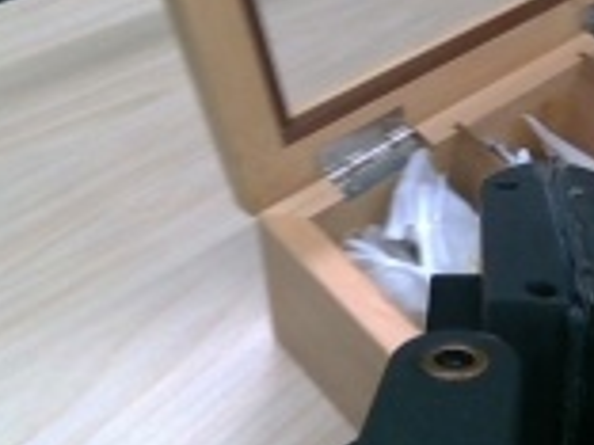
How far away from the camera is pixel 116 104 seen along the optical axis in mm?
426

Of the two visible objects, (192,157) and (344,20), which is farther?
(192,157)

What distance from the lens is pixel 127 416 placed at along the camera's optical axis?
1.042 feet

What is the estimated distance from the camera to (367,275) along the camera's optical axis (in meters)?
0.260

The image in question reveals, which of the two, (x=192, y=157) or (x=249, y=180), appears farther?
(x=192, y=157)

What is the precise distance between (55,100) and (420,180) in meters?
0.220

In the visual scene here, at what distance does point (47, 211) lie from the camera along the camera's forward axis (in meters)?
0.385

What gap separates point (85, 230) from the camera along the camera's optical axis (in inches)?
14.81

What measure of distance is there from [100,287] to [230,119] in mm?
123

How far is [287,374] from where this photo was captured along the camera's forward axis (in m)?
0.323

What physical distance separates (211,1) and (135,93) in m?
0.194

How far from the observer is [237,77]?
0.257 m

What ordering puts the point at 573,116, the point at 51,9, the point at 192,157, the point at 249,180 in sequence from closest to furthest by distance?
the point at 249,180 < the point at 573,116 < the point at 192,157 < the point at 51,9

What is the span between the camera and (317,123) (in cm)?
28.1

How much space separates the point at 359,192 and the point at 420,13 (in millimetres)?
70

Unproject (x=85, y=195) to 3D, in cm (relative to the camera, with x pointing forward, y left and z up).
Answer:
(38.9, 8.9, 1.2)

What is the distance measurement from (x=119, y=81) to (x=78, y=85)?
0.064 feet

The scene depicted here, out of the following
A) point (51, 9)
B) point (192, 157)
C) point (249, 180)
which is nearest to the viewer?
point (249, 180)

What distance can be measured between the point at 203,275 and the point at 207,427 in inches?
2.68

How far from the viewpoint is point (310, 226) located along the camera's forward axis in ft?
0.889

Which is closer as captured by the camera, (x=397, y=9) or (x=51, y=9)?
(x=397, y=9)

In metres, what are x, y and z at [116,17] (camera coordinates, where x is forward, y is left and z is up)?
(0.474, 0.094, 0.112)

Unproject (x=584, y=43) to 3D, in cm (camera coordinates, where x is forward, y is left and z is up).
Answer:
(32.4, -11.8, 7.4)
